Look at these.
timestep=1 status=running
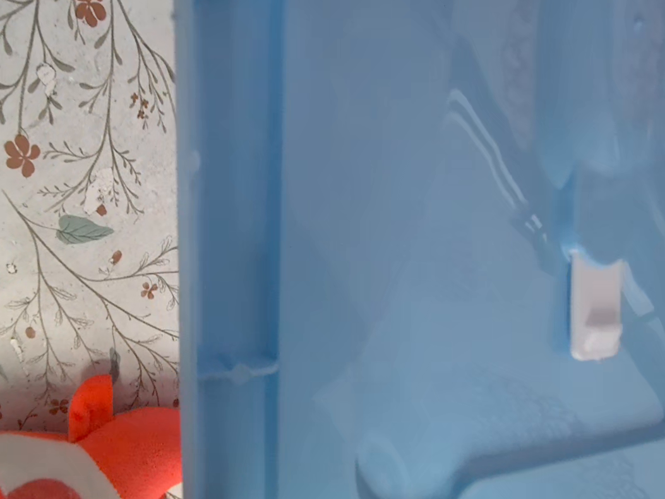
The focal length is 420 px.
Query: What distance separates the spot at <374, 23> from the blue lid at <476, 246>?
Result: 6.0cm
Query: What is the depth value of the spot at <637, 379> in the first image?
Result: 18.0cm
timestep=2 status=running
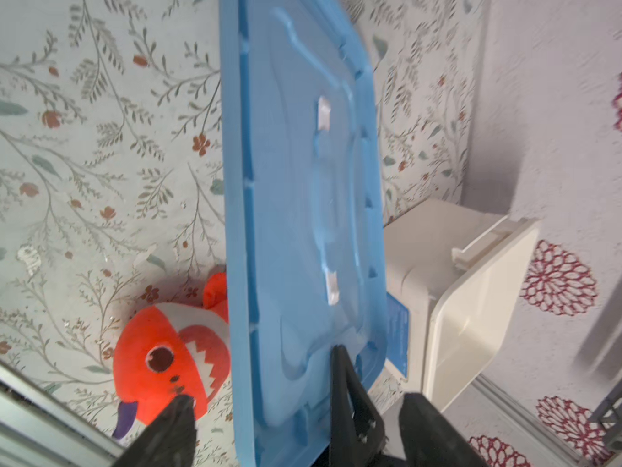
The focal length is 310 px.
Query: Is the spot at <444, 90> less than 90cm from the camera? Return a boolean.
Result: true
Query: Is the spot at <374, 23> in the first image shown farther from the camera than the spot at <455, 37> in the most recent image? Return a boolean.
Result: false
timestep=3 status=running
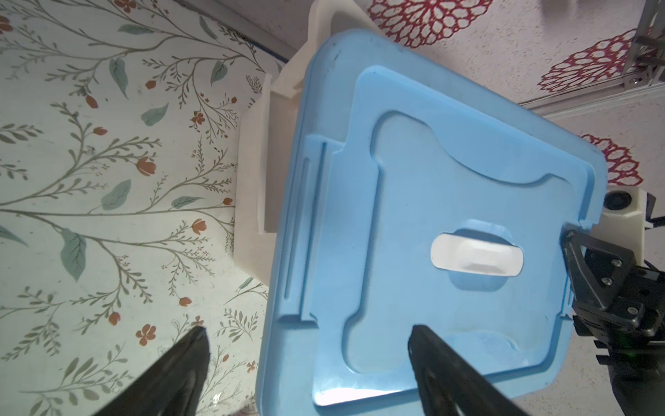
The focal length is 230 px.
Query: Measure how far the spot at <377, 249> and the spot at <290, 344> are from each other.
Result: 7.0cm
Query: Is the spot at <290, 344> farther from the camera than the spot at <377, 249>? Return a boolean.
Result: false
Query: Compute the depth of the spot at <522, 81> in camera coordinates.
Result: 50.2cm
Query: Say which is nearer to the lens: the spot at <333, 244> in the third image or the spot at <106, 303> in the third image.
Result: the spot at <333, 244> in the third image
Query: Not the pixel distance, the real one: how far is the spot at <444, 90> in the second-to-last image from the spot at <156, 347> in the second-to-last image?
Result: 50.7cm
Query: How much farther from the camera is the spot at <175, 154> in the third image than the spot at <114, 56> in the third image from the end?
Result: 4.4cm
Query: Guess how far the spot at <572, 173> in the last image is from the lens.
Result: 21.9cm
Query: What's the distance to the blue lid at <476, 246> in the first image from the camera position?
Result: 13.2cm
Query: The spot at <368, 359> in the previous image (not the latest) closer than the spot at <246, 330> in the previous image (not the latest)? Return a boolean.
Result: false
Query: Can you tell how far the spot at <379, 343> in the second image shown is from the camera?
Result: 34.2cm
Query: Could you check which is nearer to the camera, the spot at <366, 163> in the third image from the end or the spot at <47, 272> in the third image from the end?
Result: the spot at <366, 163> in the third image from the end
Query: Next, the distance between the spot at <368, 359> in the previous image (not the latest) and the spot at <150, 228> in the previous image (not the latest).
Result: 25.7cm
